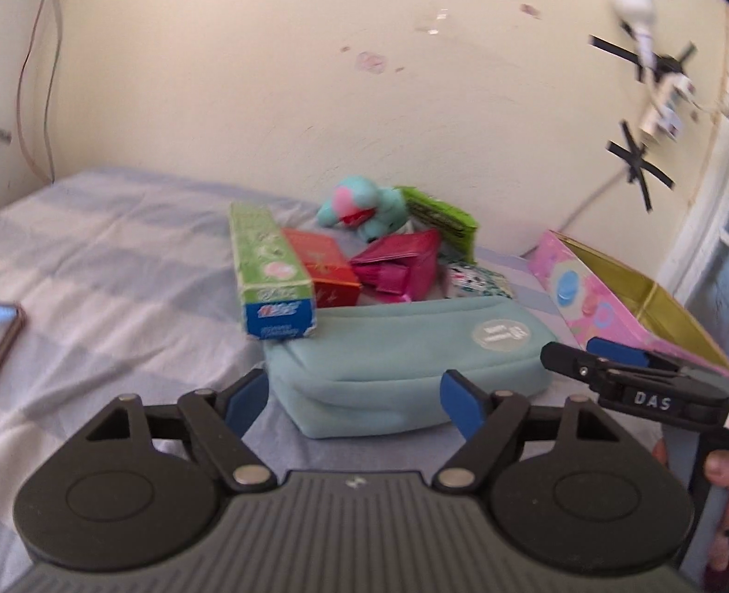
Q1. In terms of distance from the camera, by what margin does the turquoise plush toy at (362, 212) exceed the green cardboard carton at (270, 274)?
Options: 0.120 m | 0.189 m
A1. 0.189 m

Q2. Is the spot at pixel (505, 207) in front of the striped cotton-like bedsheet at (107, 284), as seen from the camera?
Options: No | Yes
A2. No

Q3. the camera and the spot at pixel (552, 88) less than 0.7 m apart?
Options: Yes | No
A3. Yes

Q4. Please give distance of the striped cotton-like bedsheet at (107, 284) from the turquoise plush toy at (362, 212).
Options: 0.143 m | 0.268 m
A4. 0.268 m

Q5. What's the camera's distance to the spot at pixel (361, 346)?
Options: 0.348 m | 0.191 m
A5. 0.191 m

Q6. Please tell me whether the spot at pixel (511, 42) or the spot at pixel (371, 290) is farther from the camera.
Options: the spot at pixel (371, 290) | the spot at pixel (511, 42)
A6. the spot at pixel (511, 42)

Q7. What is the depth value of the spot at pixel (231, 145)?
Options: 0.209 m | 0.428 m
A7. 0.428 m

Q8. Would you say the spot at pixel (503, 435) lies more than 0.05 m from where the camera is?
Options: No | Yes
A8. Yes

